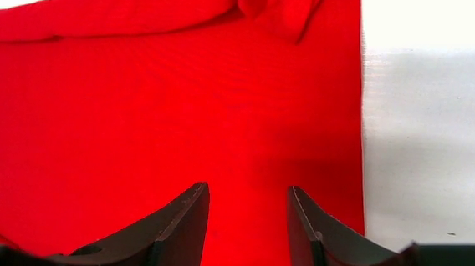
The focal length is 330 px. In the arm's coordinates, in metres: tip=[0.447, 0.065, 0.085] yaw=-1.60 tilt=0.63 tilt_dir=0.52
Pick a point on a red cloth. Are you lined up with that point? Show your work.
Red cloth: pixel (208, 65)
Spot straight below the gripper: (288, 148)
Gap right in the image ≈ -0.053 m
Gap up in the image ≈ 0.050 m
Image right, in the arm's axes = (cos(yaw), sin(yaw)) = (cos(-1.60), sin(-1.60)) = (-0.029, -1.000)
Image up, in the arm's axes = (-sin(yaw), cos(yaw)) = (1.000, -0.029)
Move = gap right × image right + gap up × image up = -0.053 × (-0.029, -1.000) + 0.050 × (1.000, -0.029) = (0.052, 0.052) m
Goal = tip + move = (0.447, 0.065) + (0.052, 0.052) = (0.499, 0.117) m
Length of the move = √(0.052² + 0.052²) = 0.074 m
Lined up (within 0.02 m)? 0.074 ≥ 0.02, so no
